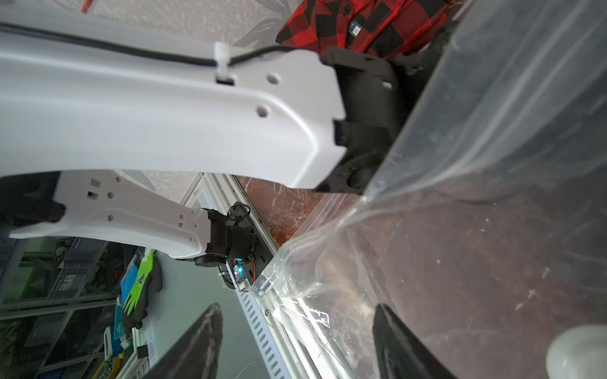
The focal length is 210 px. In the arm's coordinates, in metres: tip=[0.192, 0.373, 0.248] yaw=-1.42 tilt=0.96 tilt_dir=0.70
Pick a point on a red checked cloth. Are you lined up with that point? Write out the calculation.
Red checked cloth: at (380, 28)
Spot straight below the gripper: (408, 281)
Offset right in the picture ≈ 0.017 m, after correcting for the viewing angle (in raw pixels, the point is left of the landing spot)
Offset up in the picture ≈ 0.351 m
Picture right, in the arm's axes = (cos(yaw), sin(yaw)) = (cos(-1.42), sin(-1.42)) = (0.150, -0.989)
Picture up, in the arm's axes = (-sin(yaw), cos(yaw)) = (0.989, 0.150)
Move = offset right × picture right + offset up × picture up = 0.017 × (0.150, -0.989) + 0.351 × (0.989, 0.150) = (0.350, 0.036) m
New position = tip + move = (0.192, 0.373) + (0.350, 0.036) = (0.542, 0.409) m
Distance to move = √(0.350² + 0.036²) = 0.352 m
Lined up (within 0.02 m)? 0.352 ≥ 0.02, so no
